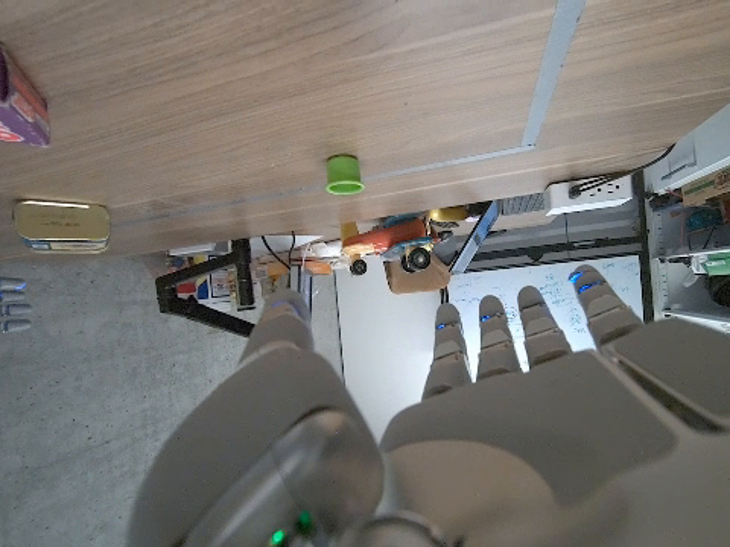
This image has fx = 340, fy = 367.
camera depth of point column 332, row 316 - 2768 millimeters
depth at the green cup near column 342, row 173 - 427 millimeters
closer to camera (point column 49, row 158 vs the tin near column 60, row 225) - point column 49, row 158
point column 399, row 377-point column 315, row 234 closer to camera - point column 315, row 234
